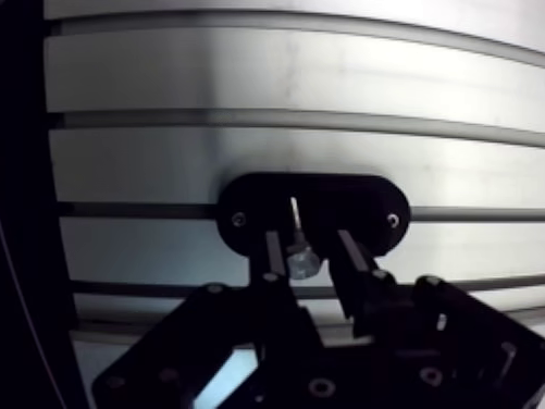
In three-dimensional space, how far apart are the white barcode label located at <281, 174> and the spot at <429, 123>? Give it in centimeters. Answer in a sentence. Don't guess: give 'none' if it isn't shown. none
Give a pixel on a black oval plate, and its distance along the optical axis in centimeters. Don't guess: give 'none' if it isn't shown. <375, 199>, 21.7 cm
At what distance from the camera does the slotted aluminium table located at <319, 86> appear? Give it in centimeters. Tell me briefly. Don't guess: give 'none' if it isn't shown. Roughly 20.3 cm.
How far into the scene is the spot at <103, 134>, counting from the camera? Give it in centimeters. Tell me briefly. Roughly 20.1 cm from the viewpoint.
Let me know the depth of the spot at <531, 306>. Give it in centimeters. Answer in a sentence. The camera is 26.8 cm from the spot at <531, 306>.
